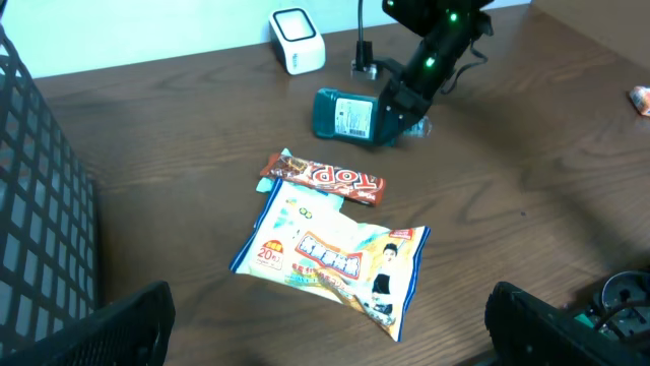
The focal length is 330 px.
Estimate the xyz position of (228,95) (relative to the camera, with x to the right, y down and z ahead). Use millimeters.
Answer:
(-192, -170, 635)

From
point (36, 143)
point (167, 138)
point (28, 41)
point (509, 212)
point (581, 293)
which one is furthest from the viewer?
point (28, 41)

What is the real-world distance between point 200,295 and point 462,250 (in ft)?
1.145

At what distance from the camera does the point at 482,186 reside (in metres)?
0.533

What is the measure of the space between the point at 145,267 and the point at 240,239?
4.72 inches

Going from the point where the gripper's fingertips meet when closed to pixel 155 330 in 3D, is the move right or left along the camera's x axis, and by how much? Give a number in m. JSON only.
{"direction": "left", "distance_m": 0.048}

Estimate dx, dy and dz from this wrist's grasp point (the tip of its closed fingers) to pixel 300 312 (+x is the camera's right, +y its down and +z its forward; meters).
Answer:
(-0.032, 0.120, 0.297)

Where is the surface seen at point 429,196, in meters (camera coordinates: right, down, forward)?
(0.158, 0.021, 0.513)

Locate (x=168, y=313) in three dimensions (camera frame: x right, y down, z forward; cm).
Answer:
(-5.0, 4.1, 10.3)

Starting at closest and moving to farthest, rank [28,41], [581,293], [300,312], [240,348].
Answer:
1. [240,348]
2. [300,312]
3. [581,293]
4. [28,41]

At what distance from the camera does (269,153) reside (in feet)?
1.791

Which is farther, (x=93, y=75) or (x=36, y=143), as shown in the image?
(x=93, y=75)

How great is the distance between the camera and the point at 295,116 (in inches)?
23.88

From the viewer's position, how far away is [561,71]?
2.509 feet

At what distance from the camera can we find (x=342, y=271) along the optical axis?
0.392 m

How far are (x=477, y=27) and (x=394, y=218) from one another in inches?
10.58

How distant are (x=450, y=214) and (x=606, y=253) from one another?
224 mm

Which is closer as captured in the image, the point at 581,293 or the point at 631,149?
the point at 581,293

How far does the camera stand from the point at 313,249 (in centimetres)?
40.7

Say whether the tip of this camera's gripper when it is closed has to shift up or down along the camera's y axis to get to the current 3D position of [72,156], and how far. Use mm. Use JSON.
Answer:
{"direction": "up", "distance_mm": 66}

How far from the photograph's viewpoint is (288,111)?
2.020 feet

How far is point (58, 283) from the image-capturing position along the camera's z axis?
0.275 metres

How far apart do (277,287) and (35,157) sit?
0.275m

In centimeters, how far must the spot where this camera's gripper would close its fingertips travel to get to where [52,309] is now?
27.7

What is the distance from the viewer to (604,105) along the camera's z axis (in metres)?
0.695

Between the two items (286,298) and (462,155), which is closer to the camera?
(286,298)

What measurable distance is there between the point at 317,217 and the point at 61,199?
274mm
